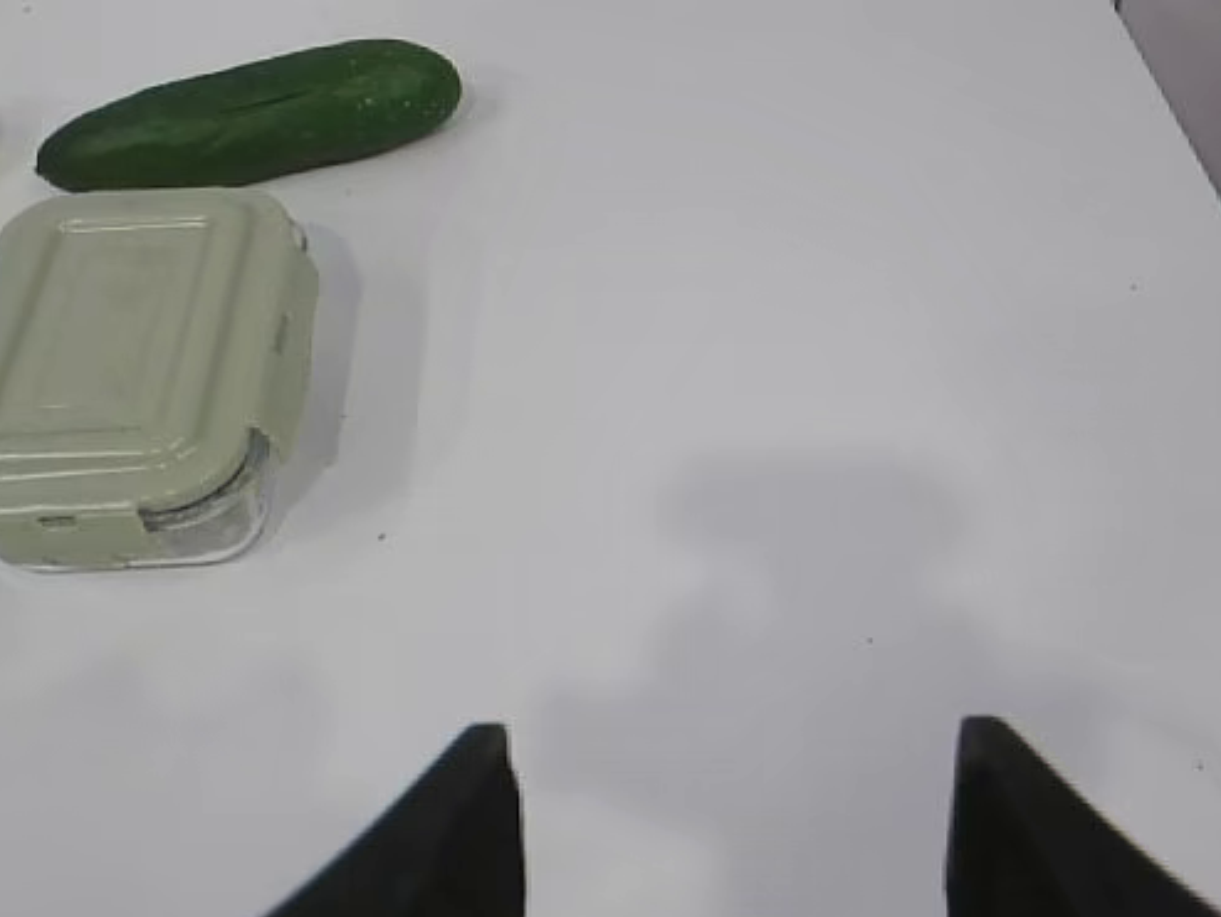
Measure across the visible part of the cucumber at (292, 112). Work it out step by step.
Physical size ≈ 17.2 cm
Edge pixels: (38, 171), (457, 75)
Size in pixels = √((457 - 38)² + (171 - 75)²) = 430 px
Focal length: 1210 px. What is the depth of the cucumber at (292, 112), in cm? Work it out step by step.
Depth = focal length × physical size / size in pixels = 1210 × 17.2 / 430 = 48.4 cm
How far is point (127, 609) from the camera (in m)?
0.39
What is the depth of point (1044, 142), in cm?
53.1
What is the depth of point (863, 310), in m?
0.47
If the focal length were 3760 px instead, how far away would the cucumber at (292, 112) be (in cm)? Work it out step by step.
Depth = focal length × physical size / size in pixels = 3760 × 17.2 / 430 = 150.4 cm
